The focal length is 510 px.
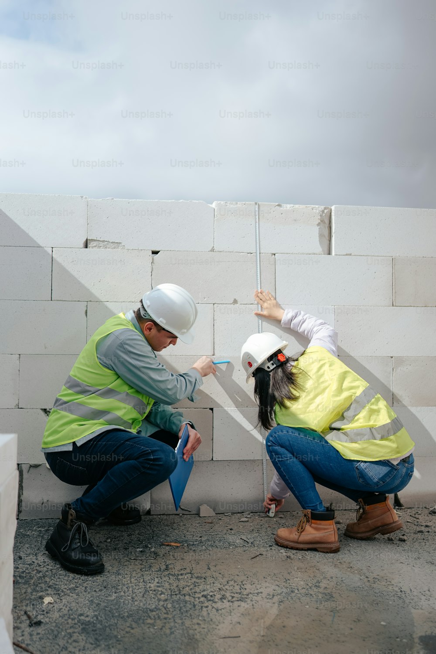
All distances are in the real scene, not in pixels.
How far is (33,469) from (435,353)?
2979 mm

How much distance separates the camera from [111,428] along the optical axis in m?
2.73

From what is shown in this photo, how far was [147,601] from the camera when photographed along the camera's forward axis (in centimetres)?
227

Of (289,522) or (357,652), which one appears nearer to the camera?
(357,652)

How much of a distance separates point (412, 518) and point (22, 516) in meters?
2.62

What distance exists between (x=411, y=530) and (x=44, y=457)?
7.96 ft

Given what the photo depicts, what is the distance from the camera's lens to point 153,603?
2262 mm

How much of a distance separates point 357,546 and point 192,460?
1136 mm

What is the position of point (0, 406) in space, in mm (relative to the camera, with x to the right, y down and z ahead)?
(-1450, 530, 3412)

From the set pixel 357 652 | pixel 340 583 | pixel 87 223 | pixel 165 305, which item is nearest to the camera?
pixel 357 652

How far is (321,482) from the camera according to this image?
3027 mm

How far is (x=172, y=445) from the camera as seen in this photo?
3.29 meters

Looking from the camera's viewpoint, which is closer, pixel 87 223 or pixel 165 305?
pixel 165 305

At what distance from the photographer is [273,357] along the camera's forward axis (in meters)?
3.04

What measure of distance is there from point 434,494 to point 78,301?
115 inches

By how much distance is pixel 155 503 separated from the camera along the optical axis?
11.5 feet

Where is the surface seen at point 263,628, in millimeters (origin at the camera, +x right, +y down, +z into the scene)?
(186, 1228, 2090)

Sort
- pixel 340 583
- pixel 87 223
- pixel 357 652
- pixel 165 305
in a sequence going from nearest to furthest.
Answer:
pixel 357 652 → pixel 340 583 → pixel 165 305 → pixel 87 223

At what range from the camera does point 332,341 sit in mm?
3375

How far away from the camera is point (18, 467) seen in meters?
3.38

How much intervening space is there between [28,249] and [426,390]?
3023 millimetres

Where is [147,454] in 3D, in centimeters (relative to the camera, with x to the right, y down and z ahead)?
(-36, 65, 263)

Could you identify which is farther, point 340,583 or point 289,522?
point 289,522
